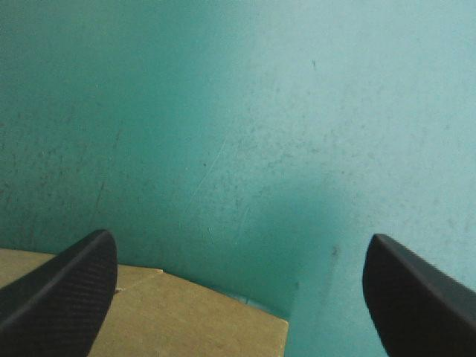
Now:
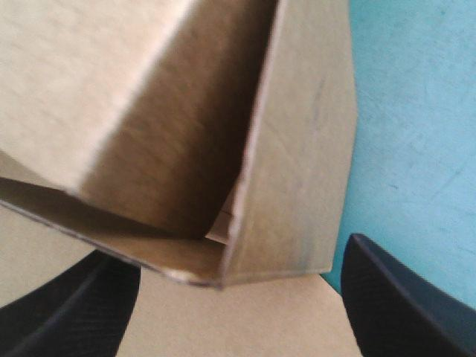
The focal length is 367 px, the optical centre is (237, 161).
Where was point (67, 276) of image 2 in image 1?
on the gripper
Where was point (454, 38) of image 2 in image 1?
[215, 184]
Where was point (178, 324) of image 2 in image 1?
out of view
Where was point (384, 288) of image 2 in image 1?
on the gripper
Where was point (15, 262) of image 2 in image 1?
out of view
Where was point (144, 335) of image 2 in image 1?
out of view
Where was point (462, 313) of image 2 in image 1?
on the gripper
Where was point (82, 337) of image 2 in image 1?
on the gripper
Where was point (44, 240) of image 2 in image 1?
out of view
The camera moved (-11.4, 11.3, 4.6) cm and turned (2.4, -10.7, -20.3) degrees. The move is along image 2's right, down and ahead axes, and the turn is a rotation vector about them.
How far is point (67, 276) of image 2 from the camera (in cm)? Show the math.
In image 1: it moves with the camera, so can't triangulate
Estimated depth ≈ 8.9 cm
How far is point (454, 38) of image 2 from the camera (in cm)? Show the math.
In image 1: (215, 184)
Lens distortion: small
With the camera's turn undone = (215, 184) rotated by (-2.4, 10.7, 20.3) degrees = (273, 202)
Disparity in x = 273 - 454 = -181 px
Pixels from centre = 273 - 237 = 36 px
Depth = (focal length × move right - pixels from centre × move ahead) / disparity = (367 × (-11.4) - 36 × 4.6) / (-181) = (-4183.8 - 165.6) / (-181) = -4349.4 / (-181) = 24.0 cm
